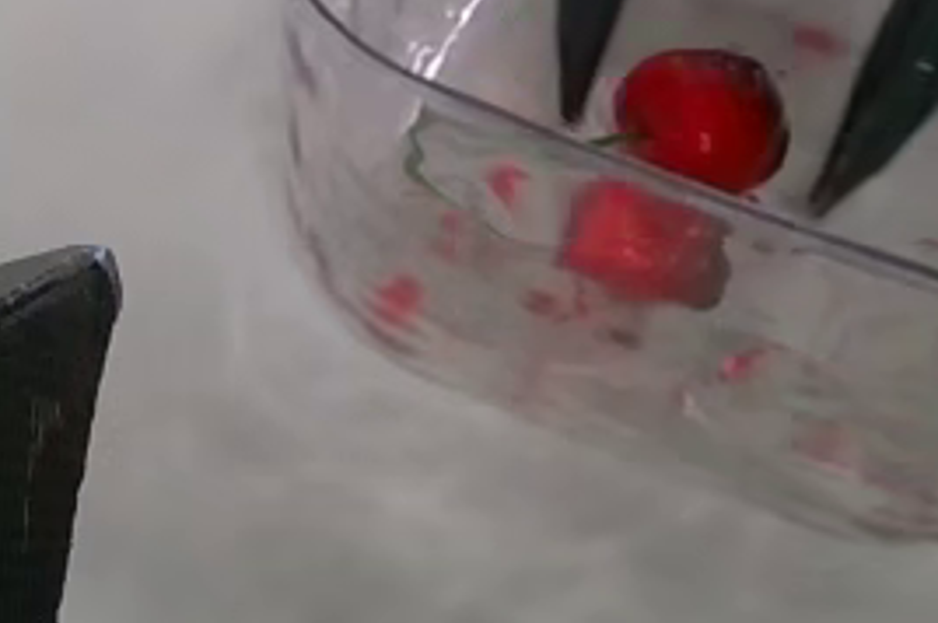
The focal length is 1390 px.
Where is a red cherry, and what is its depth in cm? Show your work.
Position in the image: (694, 110)
Edges: (617, 120), (782, 120)
Span in pixels = 782 − 617 = 165 px
Physical span ≈ 3.0 cm
Distance from the camera = focal length × physical span ÷ span in pixels = 1390 × 3.0 ÷ 165 = 25.3 cm
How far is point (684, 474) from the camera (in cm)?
22.4
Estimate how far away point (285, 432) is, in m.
0.22
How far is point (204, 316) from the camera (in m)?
0.23
